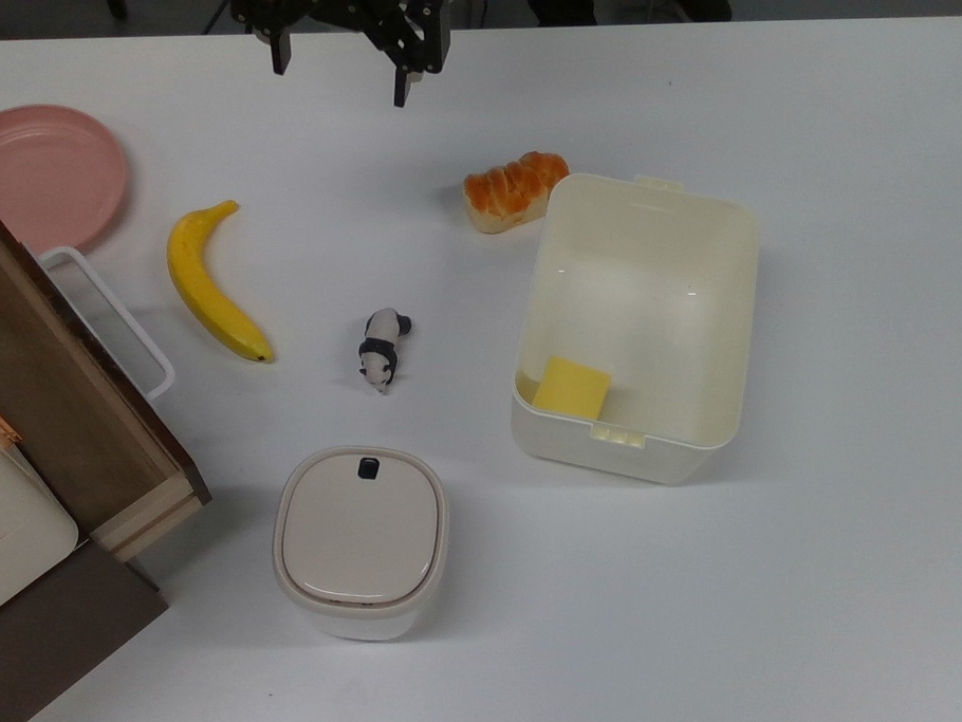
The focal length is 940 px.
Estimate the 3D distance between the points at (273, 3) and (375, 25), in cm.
8.8
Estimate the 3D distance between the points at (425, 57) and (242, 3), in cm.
13.0
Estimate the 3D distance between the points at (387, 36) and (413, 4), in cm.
3.0
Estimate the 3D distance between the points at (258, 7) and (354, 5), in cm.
8.6
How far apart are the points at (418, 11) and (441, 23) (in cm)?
2.0
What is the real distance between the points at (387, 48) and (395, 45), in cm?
0.6
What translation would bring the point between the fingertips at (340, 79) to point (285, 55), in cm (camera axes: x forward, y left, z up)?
-0.4, 4.0, 1.7
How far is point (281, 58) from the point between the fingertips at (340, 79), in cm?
4.5
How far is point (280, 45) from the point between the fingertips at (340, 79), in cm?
5.0
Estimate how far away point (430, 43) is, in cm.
63.4
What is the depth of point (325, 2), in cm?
62.7
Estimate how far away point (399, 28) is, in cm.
64.8
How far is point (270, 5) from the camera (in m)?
0.66
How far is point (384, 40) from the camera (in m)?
0.64
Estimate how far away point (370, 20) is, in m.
0.62
